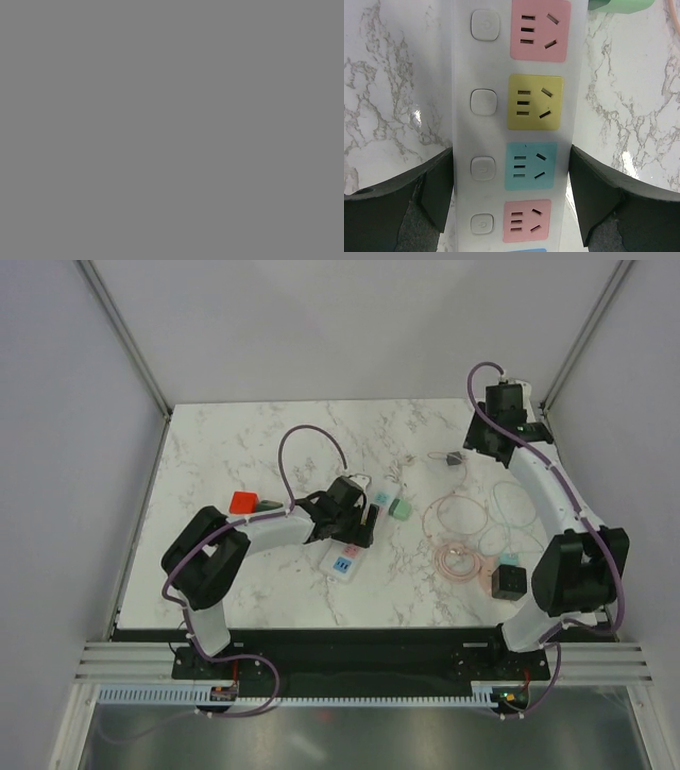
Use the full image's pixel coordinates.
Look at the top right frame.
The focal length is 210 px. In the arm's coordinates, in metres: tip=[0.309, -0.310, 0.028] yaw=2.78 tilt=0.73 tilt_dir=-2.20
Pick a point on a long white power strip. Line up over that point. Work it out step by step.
Long white power strip: pixel (517, 105)
Where the gripper would land: (512, 152)
Gap right in the picture ≈ -0.003 m
Gap up in the picture ≈ 0.036 m
Picture right, in the arm's axes = (cos(yaw), sin(yaw)) = (cos(2.78), sin(2.78)) = (-0.935, 0.354)
Picture up, in the arm's axes = (-sin(yaw), cos(yaw)) = (-0.354, -0.935)
Move = gap right · picture right + gap up · picture up = -0.003 · (-0.935, 0.354) + 0.036 · (-0.354, -0.935) = (-0.010, -0.035) m
New position = tip + move = (0.309, -0.310) + (-0.010, -0.035) = (0.299, -0.345) m
Length of the move = √((-0.010)² + (-0.035)²) = 0.036 m
Lined up before the move (within 0.02 m)? 0.036 ≥ 0.02, so no
